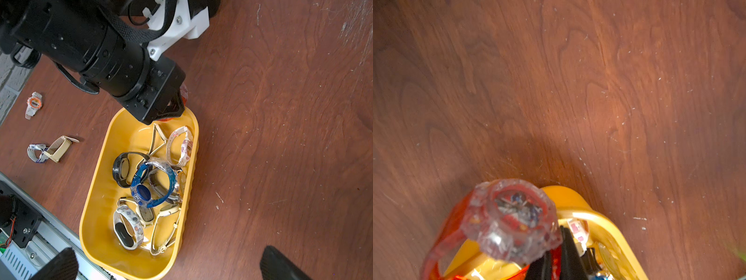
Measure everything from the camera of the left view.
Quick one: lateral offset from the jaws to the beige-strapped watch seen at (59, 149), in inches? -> Left by 9.7 in
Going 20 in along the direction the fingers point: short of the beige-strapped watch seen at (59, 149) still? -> No
